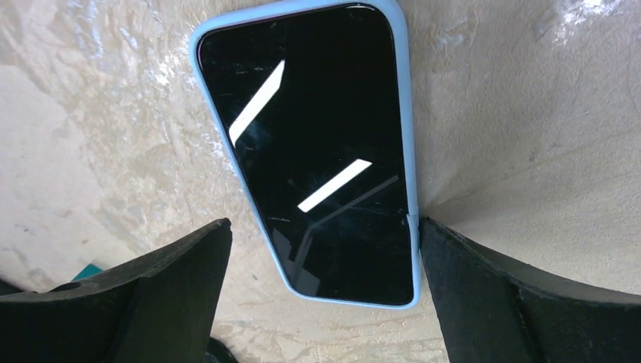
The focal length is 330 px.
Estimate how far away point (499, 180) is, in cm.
12.7
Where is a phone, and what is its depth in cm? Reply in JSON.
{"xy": [301, 62], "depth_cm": 11.0}
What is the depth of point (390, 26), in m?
0.098
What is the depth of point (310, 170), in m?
0.137
